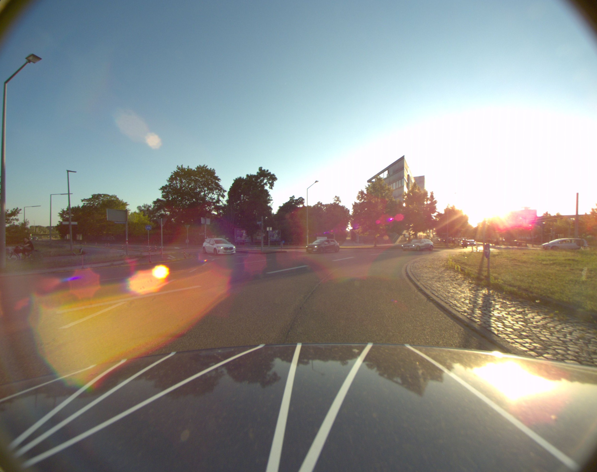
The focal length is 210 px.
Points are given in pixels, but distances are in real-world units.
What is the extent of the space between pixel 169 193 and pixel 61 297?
174ft

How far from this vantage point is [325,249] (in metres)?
21.1

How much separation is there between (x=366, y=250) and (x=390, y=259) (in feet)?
39.6

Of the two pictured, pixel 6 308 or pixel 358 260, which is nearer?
pixel 6 308

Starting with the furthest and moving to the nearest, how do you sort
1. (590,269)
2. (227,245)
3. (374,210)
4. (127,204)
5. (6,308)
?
(127,204), (374,210), (227,245), (590,269), (6,308)

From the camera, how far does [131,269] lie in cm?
1170

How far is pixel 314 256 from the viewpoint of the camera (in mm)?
17573

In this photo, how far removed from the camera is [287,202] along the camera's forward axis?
234 ft

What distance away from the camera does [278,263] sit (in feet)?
44.9

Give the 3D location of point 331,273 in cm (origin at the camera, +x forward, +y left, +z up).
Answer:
(959, -145, -159)

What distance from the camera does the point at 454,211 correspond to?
58511 millimetres

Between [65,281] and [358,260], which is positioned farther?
[358,260]

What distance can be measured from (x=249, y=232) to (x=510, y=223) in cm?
6406

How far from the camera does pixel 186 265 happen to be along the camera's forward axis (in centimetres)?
1310

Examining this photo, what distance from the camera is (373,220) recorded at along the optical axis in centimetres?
3727

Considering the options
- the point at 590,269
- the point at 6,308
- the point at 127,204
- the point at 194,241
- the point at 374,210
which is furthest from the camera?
the point at 127,204

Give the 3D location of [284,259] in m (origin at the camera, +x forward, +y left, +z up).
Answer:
(16.08, 1.14, -1.59)

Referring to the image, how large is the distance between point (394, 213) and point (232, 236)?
98.2ft

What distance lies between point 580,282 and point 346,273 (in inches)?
271

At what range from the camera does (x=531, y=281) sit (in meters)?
6.37

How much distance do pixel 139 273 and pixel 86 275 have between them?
84.8 inches

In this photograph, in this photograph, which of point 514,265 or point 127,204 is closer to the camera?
point 514,265

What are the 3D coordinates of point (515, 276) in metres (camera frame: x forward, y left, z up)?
(7.00, -7.21, -1.28)
